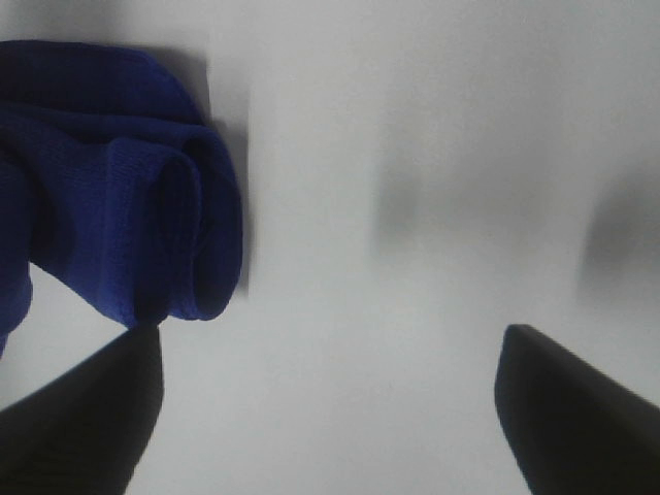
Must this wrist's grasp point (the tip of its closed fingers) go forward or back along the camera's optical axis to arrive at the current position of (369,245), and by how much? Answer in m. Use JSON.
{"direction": "forward", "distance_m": 0.060}

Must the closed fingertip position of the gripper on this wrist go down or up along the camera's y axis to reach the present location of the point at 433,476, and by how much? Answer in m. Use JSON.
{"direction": "down", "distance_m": 0.062}

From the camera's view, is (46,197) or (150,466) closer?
(46,197)

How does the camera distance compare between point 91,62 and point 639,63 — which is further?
point 91,62

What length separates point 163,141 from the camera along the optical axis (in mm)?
177

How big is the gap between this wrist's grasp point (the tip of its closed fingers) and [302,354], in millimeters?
90

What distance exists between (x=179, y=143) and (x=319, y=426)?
12.6 centimetres

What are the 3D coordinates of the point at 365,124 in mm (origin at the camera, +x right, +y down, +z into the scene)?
(12, -34, 168)

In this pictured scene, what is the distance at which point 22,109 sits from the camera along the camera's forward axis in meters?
0.200

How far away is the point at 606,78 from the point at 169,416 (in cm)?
23.3

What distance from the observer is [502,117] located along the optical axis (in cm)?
15.0

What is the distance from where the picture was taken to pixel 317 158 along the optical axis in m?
0.179

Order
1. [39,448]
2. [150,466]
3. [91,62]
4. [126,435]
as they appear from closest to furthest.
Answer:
[39,448] → [126,435] → [91,62] → [150,466]

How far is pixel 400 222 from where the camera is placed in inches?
6.81

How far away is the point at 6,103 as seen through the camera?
8.13 inches

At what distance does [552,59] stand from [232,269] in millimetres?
127

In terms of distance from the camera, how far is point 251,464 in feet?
0.786

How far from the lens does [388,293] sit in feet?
0.599

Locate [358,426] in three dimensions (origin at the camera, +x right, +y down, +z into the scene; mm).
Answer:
(11, 78, 205)

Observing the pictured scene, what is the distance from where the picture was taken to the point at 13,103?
0.208 m

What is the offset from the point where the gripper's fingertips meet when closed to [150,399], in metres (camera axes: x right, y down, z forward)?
(-0.039, 0.005, -0.009)

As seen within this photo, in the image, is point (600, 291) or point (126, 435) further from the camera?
point (600, 291)

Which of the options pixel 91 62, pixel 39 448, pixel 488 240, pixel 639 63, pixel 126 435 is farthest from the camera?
pixel 91 62

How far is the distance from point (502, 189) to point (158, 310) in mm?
120

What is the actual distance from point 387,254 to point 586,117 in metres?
0.073

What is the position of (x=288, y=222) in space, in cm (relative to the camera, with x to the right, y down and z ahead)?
(-1.6, -0.3, 19.2)
